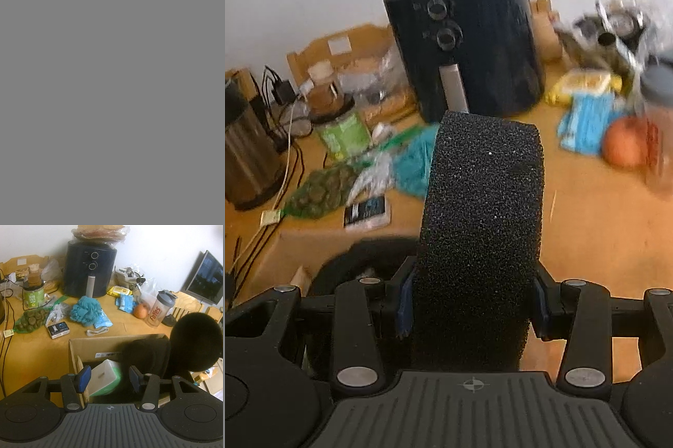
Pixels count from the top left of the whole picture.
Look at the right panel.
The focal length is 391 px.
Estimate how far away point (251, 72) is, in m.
1.226
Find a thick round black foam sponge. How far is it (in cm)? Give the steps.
Location: (483, 222)
Opposite edges: (419, 238), (538, 255)
Apparent size = sqrt((538 - 419)^2 + (255 - 238)^2) = 120 px
Real size: about 3.5 cm
Depth = focal length * real size / apparent size = 391 * 3.5 / 120 = 11.4 cm
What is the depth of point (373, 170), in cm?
66.6
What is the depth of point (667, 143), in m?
0.435
